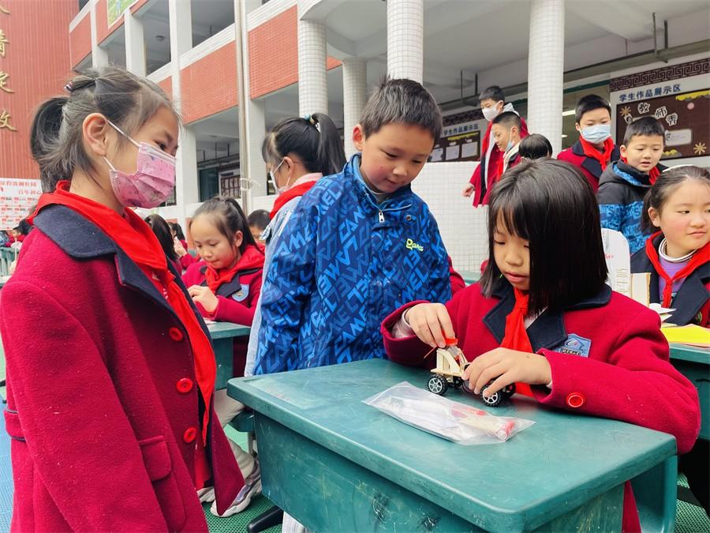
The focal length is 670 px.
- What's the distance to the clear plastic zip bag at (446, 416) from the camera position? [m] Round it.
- roughly 0.82 m
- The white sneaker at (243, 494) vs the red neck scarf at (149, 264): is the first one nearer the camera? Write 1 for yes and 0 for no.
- 0
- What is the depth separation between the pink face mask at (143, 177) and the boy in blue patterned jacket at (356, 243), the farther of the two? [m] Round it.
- roughly 0.23 m
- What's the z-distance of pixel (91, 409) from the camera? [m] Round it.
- roughly 0.86 m
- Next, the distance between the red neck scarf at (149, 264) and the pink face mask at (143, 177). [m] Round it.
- roughly 0.14 m
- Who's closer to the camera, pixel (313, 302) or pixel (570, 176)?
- pixel (570, 176)
